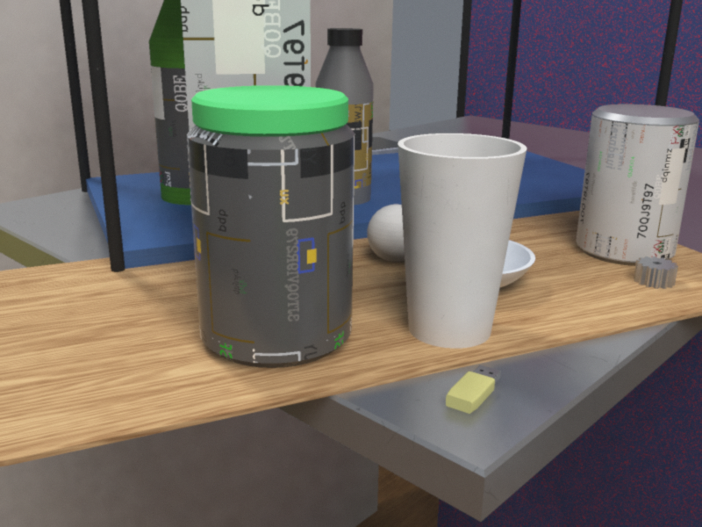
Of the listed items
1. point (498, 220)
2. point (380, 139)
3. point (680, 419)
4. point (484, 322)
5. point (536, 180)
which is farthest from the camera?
point (680, 419)

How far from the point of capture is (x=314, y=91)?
391mm

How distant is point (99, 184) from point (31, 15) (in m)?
0.300

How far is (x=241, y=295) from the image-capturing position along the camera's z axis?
372 millimetres

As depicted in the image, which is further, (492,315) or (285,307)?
(492,315)

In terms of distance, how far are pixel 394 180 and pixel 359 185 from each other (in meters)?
0.098

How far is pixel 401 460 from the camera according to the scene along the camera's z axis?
34.7cm

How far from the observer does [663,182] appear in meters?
0.520

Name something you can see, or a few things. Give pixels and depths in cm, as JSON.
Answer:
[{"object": "cup", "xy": [456, 231], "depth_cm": 38.5}, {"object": "ball", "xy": [387, 234], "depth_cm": 52.3}, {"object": "can", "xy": [635, 182], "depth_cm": 52.2}, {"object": "USB stick", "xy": [472, 389], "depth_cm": 36.4}]

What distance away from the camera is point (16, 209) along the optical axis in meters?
0.675

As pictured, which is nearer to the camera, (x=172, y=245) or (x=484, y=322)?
(x=484, y=322)

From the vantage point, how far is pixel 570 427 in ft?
1.220

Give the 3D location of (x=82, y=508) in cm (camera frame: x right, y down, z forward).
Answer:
(-39.8, 36.3, 108.5)

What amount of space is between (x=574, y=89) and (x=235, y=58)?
0.793 meters

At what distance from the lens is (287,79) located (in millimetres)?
432

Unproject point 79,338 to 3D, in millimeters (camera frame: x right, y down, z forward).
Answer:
(-157, 43, 421)

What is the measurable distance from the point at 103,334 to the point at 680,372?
3.035 feet

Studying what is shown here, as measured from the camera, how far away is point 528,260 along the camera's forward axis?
499 mm
